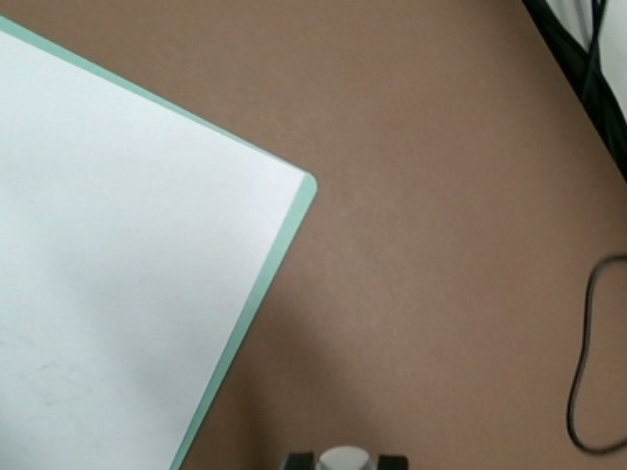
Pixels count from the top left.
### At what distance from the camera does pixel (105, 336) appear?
In camera coordinates, pixel (105, 336) has a depth of 0.387 metres.

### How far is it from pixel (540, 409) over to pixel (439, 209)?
The estimated distance from pixel (439, 209) to pixel (540, 409) is 0.145 metres.

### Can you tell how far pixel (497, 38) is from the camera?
Pixel (497, 38) is at a depth of 0.409 metres.

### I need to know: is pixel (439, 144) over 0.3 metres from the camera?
yes

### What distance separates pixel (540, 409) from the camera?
The distance from the camera to pixel (540, 409) is 0.396 metres.

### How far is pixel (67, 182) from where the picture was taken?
From the viewpoint of this photo, pixel (67, 182) is 0.392 metres away.

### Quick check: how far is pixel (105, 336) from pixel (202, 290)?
distance from pixel (105, 336) to pixel (202, 290) is roughly 0.061 metres

